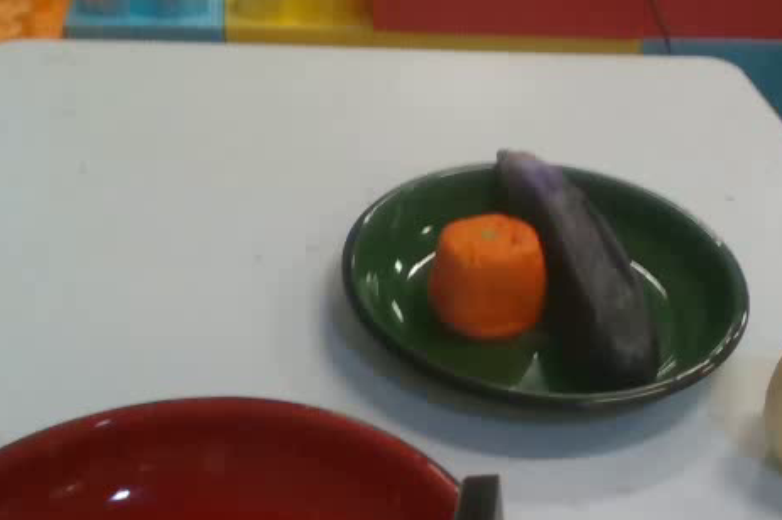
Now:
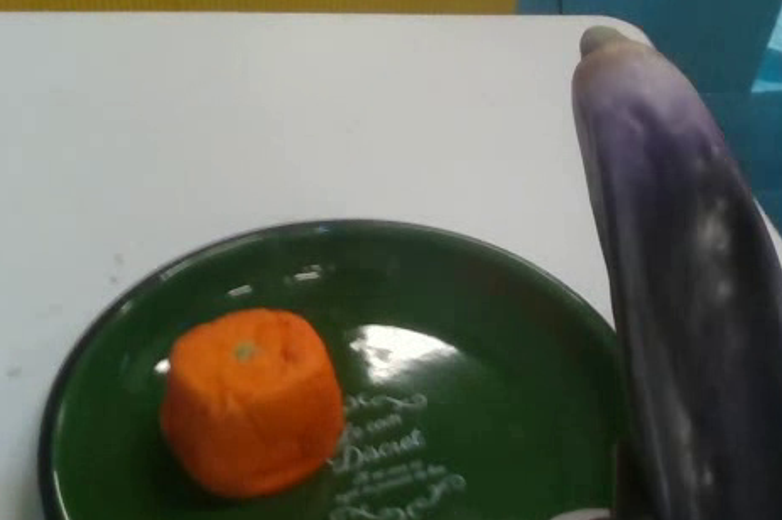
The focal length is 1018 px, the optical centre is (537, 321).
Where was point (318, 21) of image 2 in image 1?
[494, 58]
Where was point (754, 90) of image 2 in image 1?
out of view
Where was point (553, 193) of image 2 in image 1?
[669, 167]
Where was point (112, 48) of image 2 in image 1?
[353, 71]
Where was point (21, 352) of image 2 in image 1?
[313, 237]
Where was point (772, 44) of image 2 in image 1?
out of view
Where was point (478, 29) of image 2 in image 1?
[612, 65]
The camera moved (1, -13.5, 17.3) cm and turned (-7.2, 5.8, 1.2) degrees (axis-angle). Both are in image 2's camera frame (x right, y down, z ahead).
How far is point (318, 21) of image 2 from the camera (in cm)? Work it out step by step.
In image 1: (494, 58)
Lens distortion: small
With the camera's turn undone = (494, 58) rotated by (7.2, -5.8, -1.2) degrees = (379, -85)
Disparity in y = -85 - 21 = -106 px
Pixels from centre = -85 - 321 = -406 px
Depth = (focal length * move down - pixels from centre * move ahead) / disparity = (1018 * (-13.5) - (-406) * 17.3) / (-106) = (-13743 - (-7023.8)) / (-106) = -6719.2 / (-106) = 63.4 cm
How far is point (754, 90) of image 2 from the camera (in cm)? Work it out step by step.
In image 1: out of view, so can't triangulate
Depth by eye ~ 115.4 cm
